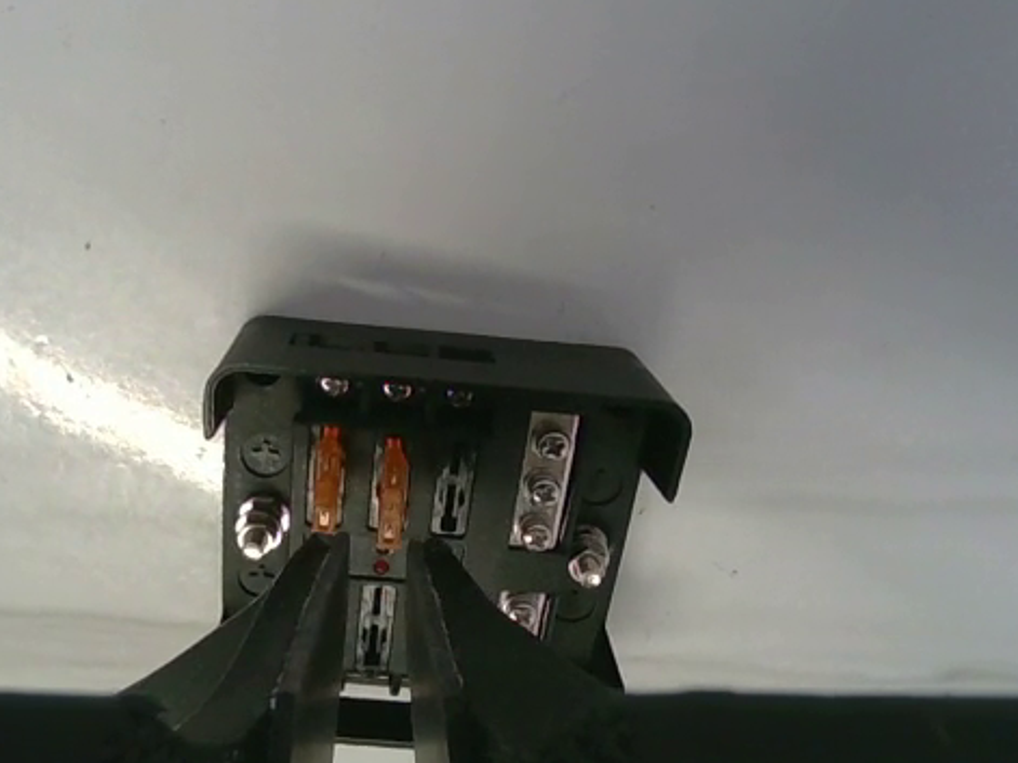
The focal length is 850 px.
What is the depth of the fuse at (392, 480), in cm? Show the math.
Real size ≈ 2.1 cm
Opposite edges: (392, 437), (392, 550)
Size in pixels = 550 - 437 = 113 px
Depth = focal length * real size / size in pixels = 850 * 2.1 / 113 = 15.8 cm
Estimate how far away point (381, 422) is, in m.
0.160
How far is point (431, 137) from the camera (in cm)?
16.2
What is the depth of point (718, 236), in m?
0.169
